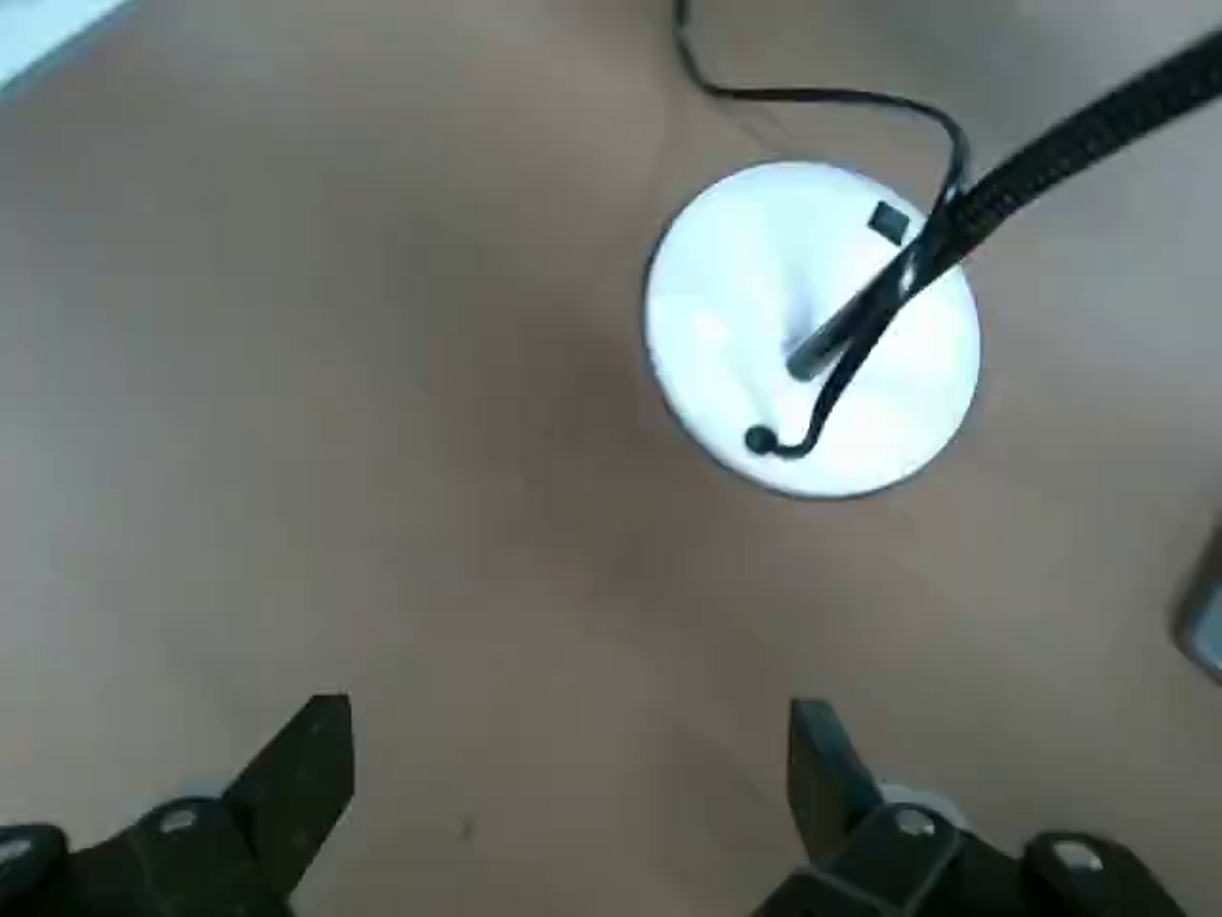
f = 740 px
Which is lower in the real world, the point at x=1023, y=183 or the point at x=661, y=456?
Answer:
the point at x=661, y=456
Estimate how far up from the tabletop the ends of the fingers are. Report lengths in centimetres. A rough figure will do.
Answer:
about 11 cm
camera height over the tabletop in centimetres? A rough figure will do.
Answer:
about 27 cm
